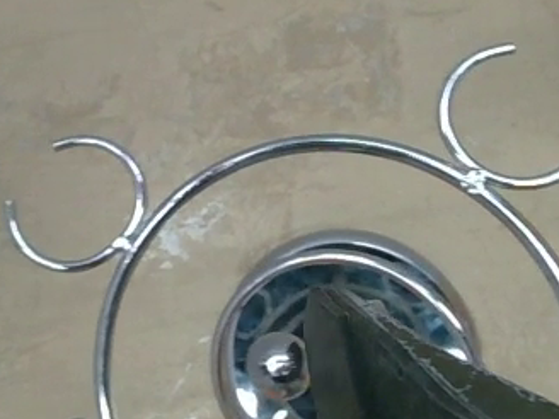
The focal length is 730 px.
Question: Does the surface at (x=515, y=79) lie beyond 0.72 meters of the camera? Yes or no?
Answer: No

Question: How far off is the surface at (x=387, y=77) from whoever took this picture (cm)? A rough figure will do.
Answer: Around 49 centimeters.

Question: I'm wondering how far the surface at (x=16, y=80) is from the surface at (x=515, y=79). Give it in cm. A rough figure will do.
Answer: Straight line: 34 centimeters.

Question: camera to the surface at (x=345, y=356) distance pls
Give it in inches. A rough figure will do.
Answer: 4 inches, roughly.

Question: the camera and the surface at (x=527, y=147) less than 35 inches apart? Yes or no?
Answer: Yes

